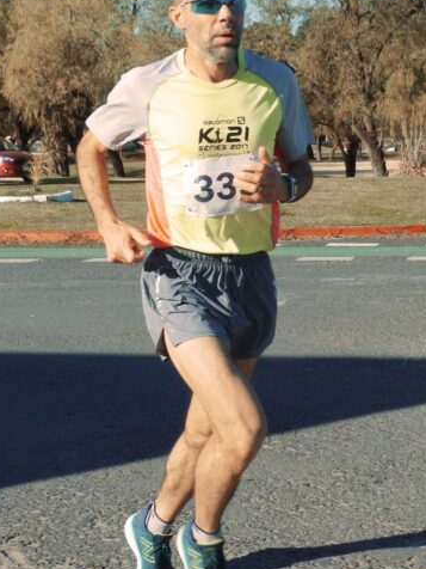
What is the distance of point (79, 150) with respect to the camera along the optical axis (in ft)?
14.8

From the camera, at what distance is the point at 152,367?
883 cm

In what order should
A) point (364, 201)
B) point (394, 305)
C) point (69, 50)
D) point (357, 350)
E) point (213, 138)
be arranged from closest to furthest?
point (213, 138) < point (357, 350) < point (394, 305) < point (364, 201) < point (69, 50)

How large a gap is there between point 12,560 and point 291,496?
1.27 m

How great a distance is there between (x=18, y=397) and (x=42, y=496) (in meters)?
2.16

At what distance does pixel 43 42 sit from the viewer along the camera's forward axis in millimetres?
48381

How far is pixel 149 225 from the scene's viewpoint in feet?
14.2

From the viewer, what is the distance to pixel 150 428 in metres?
7.12

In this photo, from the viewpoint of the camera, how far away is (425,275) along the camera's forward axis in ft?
45.8

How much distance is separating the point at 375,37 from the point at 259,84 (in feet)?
154

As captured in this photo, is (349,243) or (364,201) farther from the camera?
(364,201)

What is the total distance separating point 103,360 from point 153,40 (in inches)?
1646

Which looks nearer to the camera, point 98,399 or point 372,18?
point 98,399

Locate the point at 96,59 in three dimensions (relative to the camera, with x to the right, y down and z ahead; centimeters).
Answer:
(-415, -799, 4938)

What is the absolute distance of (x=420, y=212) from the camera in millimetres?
22400

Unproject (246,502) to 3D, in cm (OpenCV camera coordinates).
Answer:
(14, 89, 570)

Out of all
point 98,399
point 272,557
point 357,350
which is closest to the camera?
point 272,557

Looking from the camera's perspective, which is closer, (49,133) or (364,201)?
(364,201)

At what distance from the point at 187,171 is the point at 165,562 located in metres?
1.30

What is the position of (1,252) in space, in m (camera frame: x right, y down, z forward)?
(-2.72, -0.41, 18.08)

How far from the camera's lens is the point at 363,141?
5123 cm

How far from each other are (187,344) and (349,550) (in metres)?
1.30

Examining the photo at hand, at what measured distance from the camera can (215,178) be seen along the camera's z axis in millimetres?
4158
